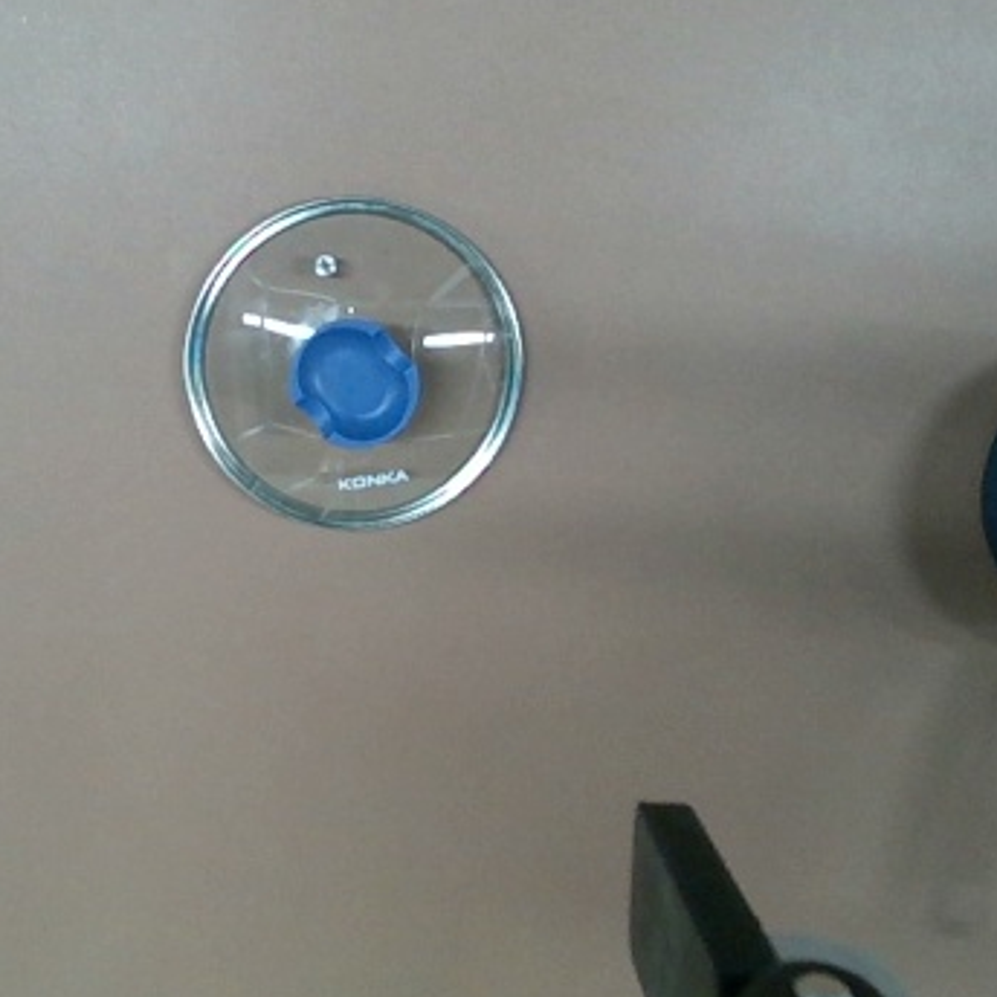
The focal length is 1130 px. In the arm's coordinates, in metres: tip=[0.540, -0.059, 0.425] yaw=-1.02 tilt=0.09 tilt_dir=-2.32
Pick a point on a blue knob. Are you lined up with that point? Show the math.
Blue knob: at (355, 384)
Going straight down, the gripper lands at: (333, 439)
Offset right in the picture ~ 0.010 m
Offset up in the picture ~ 0.026 m
Picture right, in the arm's axes = (cos(yaw), sin(yaw)) = (cos(-1.02), sin(-1.02)) = (0.523, -0.852)
Picture up, in the arm's axes = (-sin(yaw), cos(yaw)) = (0.852, 0.523)
Move = offset right * picture right + offset up * picture up = 0.010 * (0.523, -0.852) + 0.026 * (0.852, 0.523) = (0.027, 0.005) m
New position = tip + move = (0.540, -0.059) + (0.027, 0.005) = (0.567, -0.054) m
Distance to move = sqrt(0.027**2 + 0.005**2) = 0.027 m
Lined up (within 0.02 m)? 0.027 >= 0.02, so no
